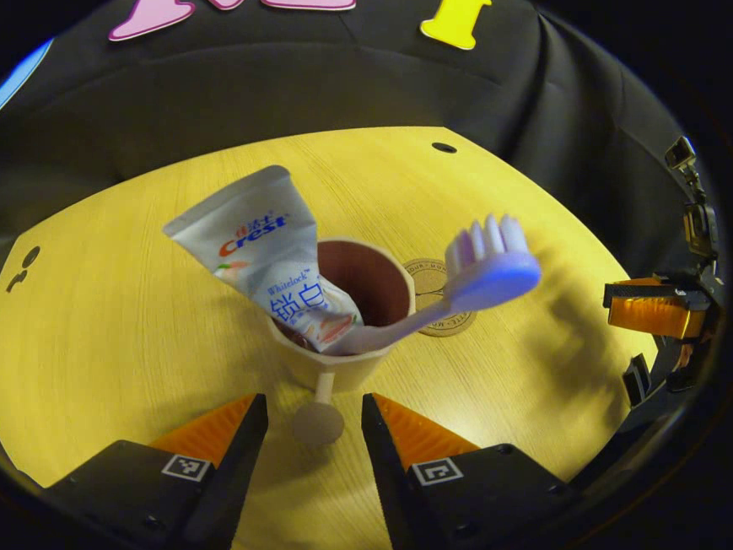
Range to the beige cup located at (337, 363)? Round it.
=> The z-distance from the camera to the beige cup located at (337, 363) is 11 centimeters.
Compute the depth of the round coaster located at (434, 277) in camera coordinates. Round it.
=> The photo places the round coaster located at (434, 277) at a depth of 27 centimeters.
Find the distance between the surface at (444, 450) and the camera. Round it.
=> The surface at (444, 450) lies at roughly 8 centimeters from the camera.
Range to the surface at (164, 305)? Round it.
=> The distance from the camera to the surface at (164, 305) is 20 centimeters.
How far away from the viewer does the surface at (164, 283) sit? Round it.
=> The surface at (164, 283) sits 21 centimeters from the camera.
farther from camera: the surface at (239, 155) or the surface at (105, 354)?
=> Depth comparison of the surface at (239, 155) and the surface at (105, 354): the farther is the surface at (239, 155).
